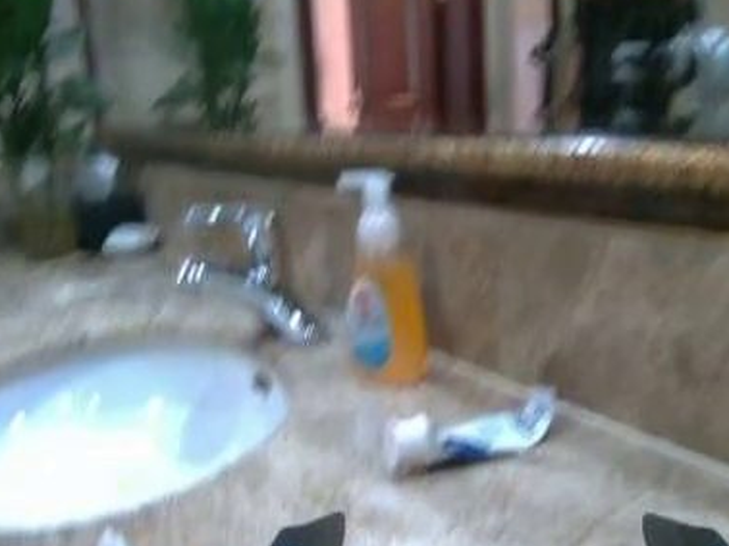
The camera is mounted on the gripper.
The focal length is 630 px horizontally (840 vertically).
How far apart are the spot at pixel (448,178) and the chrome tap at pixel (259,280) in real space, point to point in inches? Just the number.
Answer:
10.5
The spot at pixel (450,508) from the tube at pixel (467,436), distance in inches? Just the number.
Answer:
2.9
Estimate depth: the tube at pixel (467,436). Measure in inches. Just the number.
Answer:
19.6
